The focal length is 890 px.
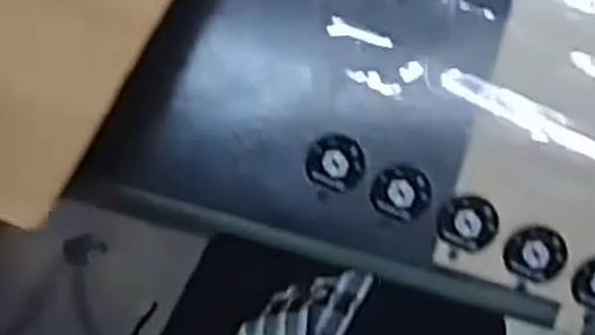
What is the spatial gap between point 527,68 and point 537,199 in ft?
0.17

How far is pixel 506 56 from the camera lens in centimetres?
36.0

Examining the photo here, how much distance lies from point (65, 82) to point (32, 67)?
0.54 inches

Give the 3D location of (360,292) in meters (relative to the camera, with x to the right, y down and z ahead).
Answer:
(0.034, 0.067, 0.477)

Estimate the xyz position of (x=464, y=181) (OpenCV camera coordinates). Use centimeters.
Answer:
(6.7, 0.6, 35.8)

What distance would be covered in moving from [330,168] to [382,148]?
2.2 centimetres

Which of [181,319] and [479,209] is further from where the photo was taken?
[181,319]

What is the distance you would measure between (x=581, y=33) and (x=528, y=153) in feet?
0.17

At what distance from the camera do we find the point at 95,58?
34.3cm

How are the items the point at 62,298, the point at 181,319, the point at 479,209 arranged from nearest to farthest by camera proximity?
the point at 479,209
the point at 181,319
the point at 62,298

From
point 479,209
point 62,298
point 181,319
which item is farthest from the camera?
point 62,298

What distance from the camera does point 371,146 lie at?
1.181 feet

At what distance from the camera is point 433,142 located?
0.36 m

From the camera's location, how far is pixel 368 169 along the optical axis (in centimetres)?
36.1

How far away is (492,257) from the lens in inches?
14.12

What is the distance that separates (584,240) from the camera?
0.35m

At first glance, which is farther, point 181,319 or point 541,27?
point 181,319

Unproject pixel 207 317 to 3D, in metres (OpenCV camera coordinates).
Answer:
(-0.055, 0.092, 0.541)

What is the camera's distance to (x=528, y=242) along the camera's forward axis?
35.7cm

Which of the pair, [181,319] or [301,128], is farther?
[181,319]

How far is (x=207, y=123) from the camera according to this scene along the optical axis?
14.55 inches

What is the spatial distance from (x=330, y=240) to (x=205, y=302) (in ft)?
0.64

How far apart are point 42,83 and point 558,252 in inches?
8.32
